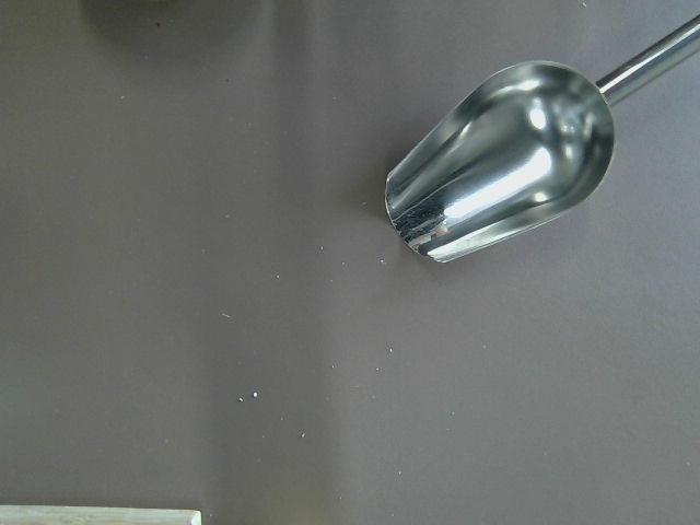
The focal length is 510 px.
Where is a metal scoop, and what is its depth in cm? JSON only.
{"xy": [521, 152], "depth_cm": 32.4}
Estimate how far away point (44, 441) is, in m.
0.372
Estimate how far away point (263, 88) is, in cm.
36.0
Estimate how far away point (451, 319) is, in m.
0.354
